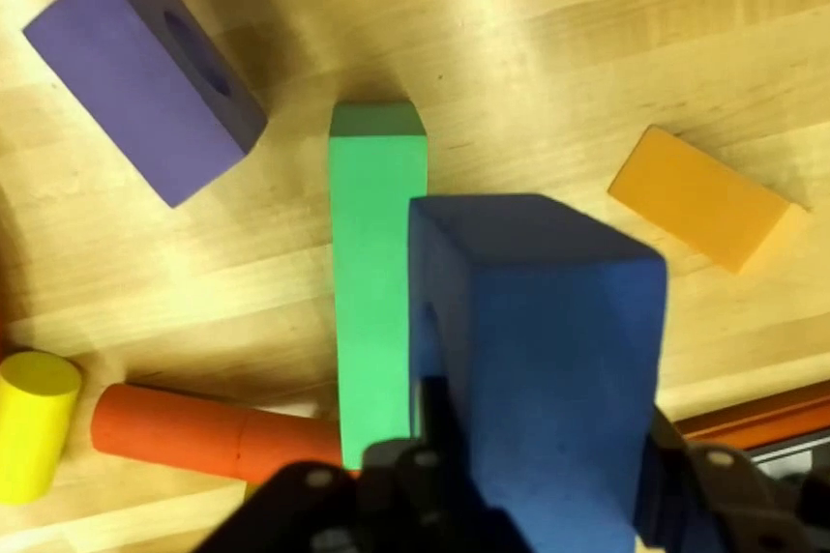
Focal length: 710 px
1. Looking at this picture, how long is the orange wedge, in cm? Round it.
8
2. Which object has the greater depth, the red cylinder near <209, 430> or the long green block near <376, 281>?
red cylinder
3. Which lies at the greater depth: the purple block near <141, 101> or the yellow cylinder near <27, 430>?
yellow cylinder
